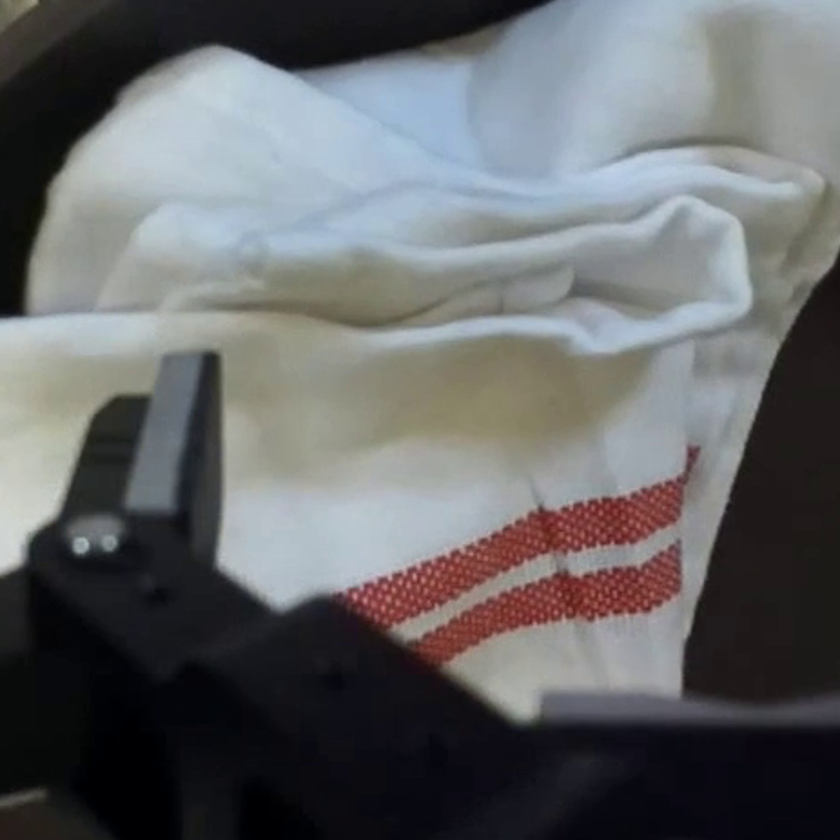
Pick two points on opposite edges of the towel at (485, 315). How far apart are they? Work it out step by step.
Real span ≈ 12.8 cm
Opposite edges: (418, 50), (581, 690)
Span in the image = √((581 − 418)² + (690 − 50)²) = 660 px
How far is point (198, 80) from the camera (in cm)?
24.2
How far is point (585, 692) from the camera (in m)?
0.243
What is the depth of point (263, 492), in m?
0.244
